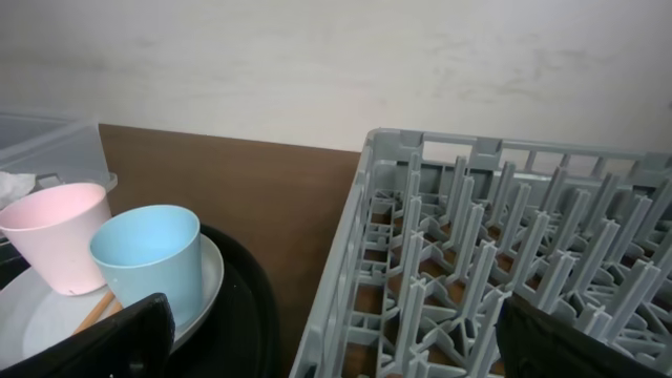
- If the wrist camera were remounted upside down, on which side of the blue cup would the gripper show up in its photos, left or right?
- left
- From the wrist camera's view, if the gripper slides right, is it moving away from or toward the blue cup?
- away from
